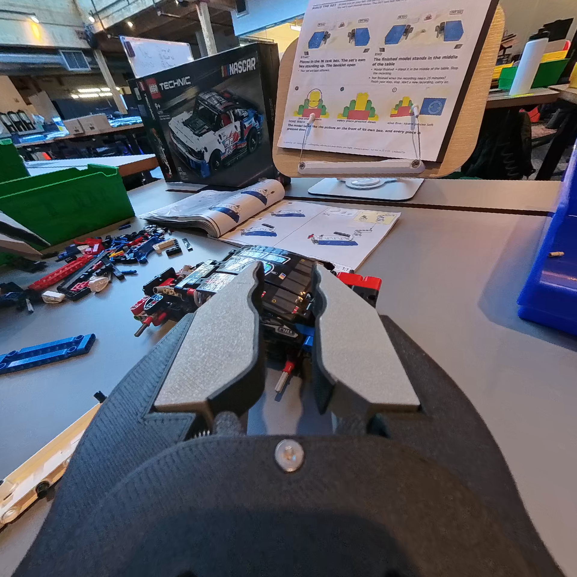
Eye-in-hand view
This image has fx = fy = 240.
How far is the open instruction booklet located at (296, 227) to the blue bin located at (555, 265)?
About 12.7 inches apart.
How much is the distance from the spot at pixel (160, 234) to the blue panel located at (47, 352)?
The distance is about 10.5 inches.
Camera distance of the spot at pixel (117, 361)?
Close to 9.2 inches.
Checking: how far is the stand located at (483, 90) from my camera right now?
The stand located at (483, 90) sits about 13.7 inches away.
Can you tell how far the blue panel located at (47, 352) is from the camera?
The blue panel located at (47, 352) sits about 9.8 inches away.
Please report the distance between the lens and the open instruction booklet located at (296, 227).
I'd say 16.1 inches.
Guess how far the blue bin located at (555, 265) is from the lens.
The blue bin located at (555, 265) sits about 10.3 inches away.
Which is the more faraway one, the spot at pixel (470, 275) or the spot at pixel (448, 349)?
The farther one is the spot at pixel (470, 275).
